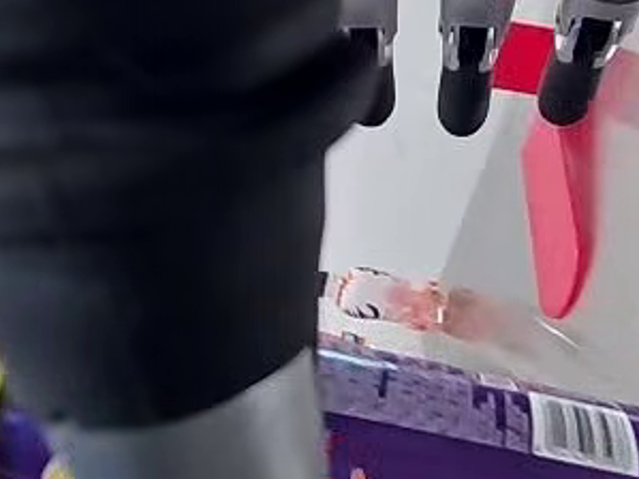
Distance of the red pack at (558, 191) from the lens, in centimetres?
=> 41 centimetres
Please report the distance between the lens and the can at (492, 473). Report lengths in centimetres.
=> 20 centimetres
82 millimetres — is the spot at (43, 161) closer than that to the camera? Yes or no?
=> yes
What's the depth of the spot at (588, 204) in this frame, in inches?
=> 14 inches
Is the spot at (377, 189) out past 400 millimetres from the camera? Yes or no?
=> yes
